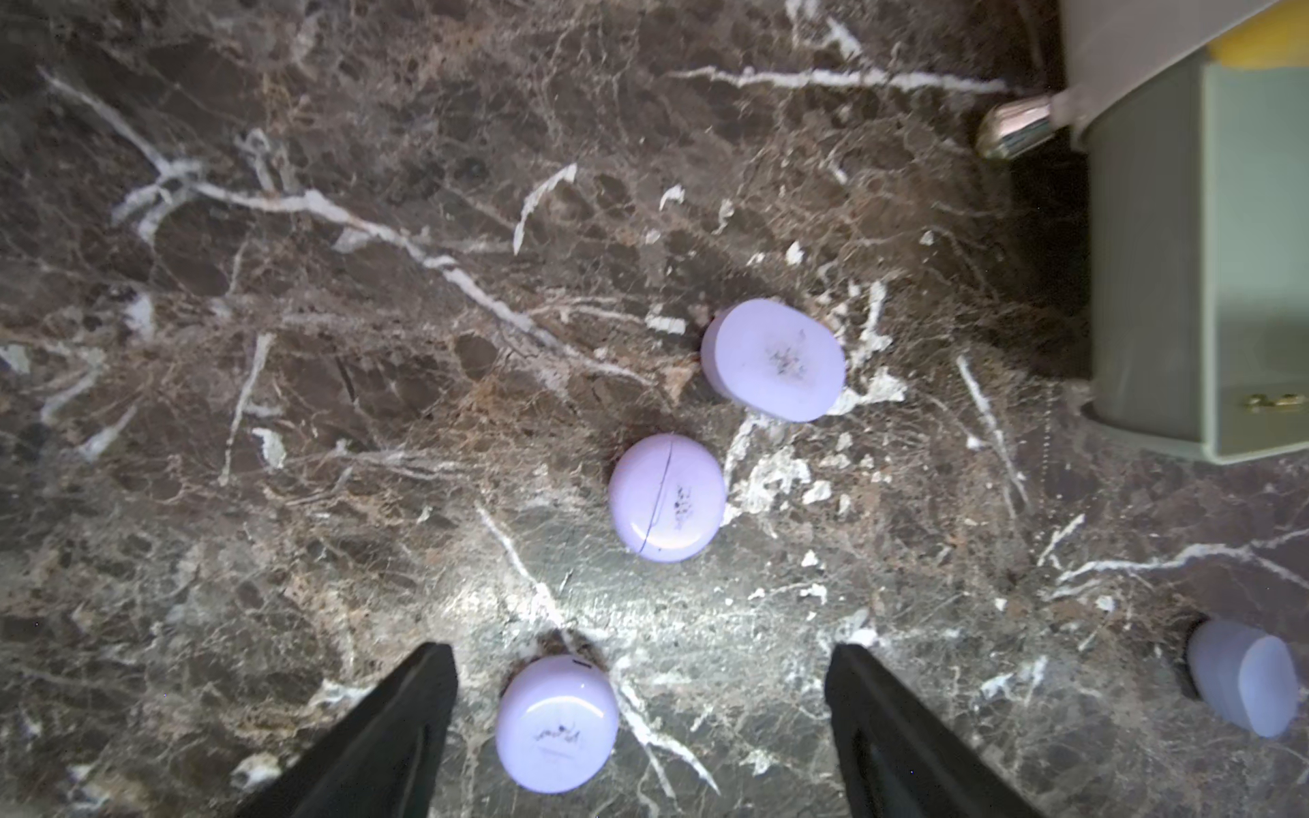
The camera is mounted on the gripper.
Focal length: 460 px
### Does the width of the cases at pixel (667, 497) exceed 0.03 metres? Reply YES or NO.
YES

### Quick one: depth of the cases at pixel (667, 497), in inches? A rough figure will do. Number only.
7

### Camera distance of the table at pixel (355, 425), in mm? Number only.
178

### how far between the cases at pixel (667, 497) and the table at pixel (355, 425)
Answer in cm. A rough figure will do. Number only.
12

